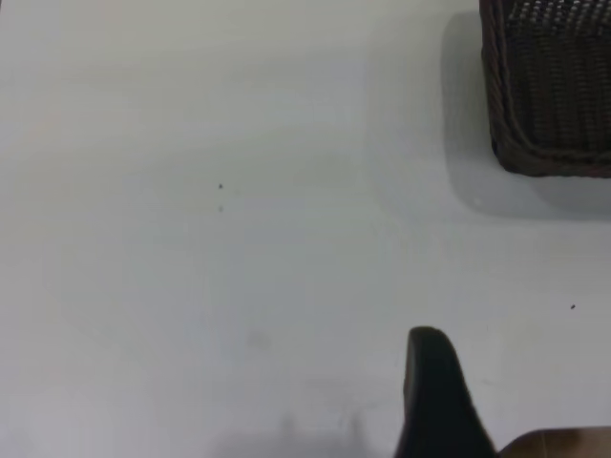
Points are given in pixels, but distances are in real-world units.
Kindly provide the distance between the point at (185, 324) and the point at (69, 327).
about 8.9 cm

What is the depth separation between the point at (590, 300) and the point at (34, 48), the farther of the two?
about 7.0 cm

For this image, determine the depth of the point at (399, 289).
about 46.5 cm

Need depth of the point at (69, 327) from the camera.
about 45.6 cm

